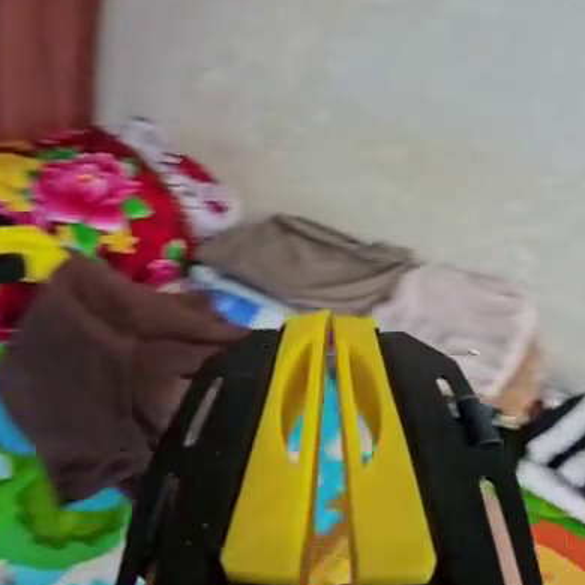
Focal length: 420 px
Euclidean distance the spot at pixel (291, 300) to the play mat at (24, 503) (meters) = 0.632
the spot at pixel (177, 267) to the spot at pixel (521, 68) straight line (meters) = 1.010
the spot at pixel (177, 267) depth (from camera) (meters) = 1.171
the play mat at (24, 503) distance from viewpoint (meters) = 0.515
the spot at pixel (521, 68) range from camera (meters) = 0.783
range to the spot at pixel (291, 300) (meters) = 0.904
